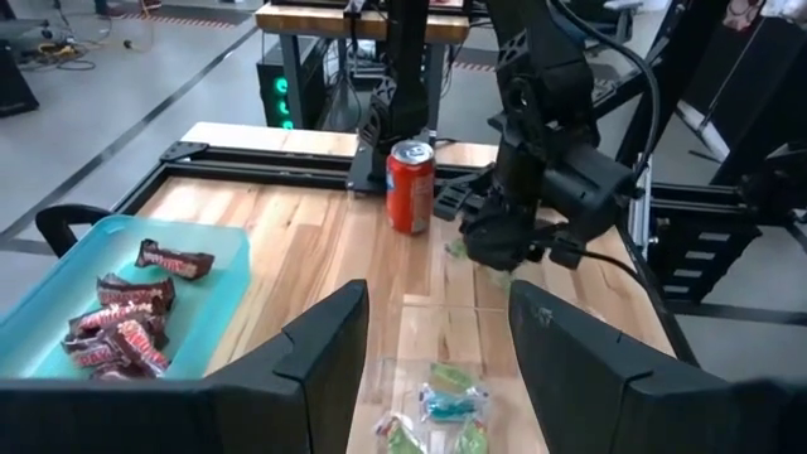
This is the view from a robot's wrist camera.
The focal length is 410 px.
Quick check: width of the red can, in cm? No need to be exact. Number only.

6

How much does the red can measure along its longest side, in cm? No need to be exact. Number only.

13

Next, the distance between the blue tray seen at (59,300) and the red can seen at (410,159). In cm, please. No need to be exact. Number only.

43

